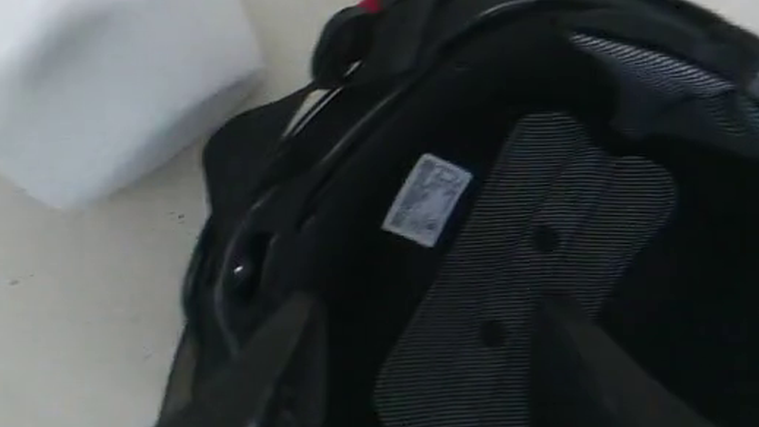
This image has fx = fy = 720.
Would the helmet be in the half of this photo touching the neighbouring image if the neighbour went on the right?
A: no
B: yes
B
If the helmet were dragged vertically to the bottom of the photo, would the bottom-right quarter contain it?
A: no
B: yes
B
